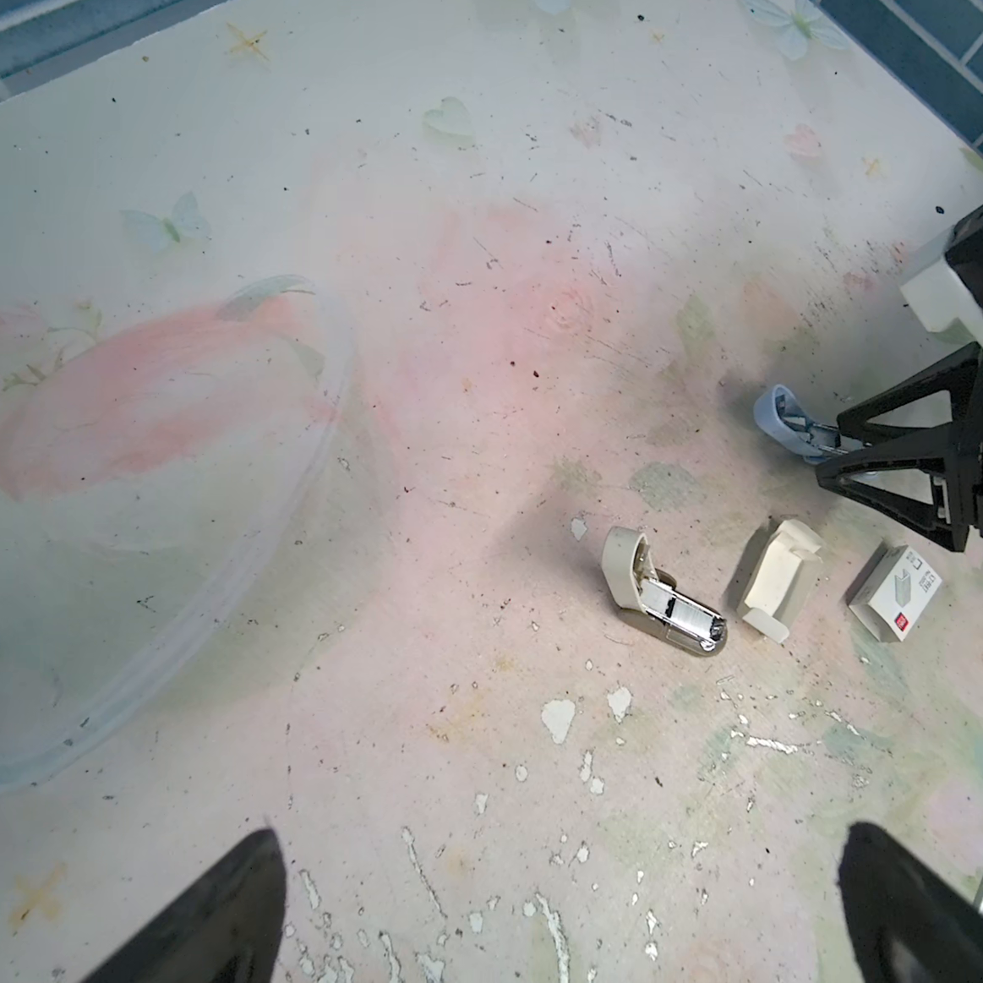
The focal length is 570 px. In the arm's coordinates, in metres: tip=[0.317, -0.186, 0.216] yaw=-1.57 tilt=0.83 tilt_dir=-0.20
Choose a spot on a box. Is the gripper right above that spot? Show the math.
Box: at (893, 597)
Spot straight below the gripper: (461, 775)
Error right in the image ≈ 0.260 m
Error up in the image ≈ 0.092 m
Image right, in the arm's axes = (cos(yaw), sin(yaw)) = (cos(-1.57), sin(-1.57)) = (0.001, -1.000)
Image up, in the arm's axes = (-sin(yaw), cos(yaw)) = (1.000, 0.001)
Move = error right × image right + error up × image up = 0.260 × (0.001, -1.000) + 0.092 × (1.000, 0.001) = (0.092, -0.260) m
New position = tip + move = (0.317, -0.186) + (0.092, -0.260) = (0.409, -0.446) m
Distance to move = √(0.092² + (-0.260)²) = 0.276 m
Lined up (within 0.02 m)? 0.276 ≥ 0.02, so no
